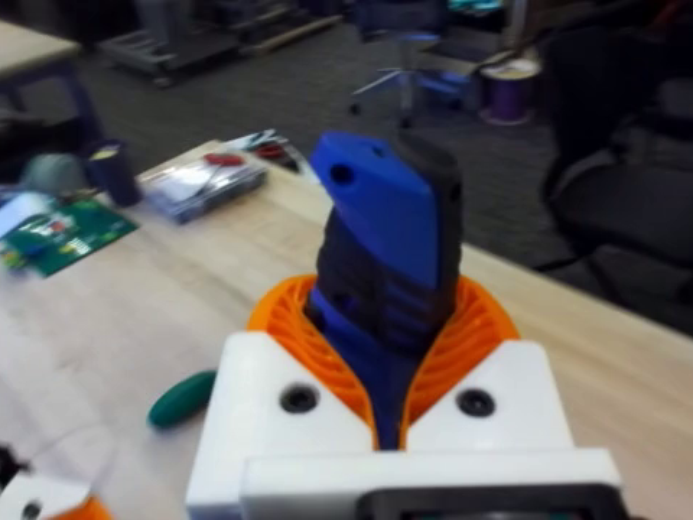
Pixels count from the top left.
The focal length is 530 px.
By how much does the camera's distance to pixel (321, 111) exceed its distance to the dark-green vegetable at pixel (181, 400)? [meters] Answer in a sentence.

Along the optical axis, pixel (321, 111) is offset behind the dark-green vegetable at pixel (181, 400) by 2.6 m.

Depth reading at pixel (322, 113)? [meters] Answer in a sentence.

Seen from the camera, pixel (322, 113) lies at a depth of 3.2 m.

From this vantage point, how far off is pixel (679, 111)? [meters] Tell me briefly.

Pixel (679, 111) lies at roughly 1.7 m from the camera.

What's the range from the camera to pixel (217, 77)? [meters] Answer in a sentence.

As far as I can tell, pixel (217, 77) is 3.8 m from the camera.

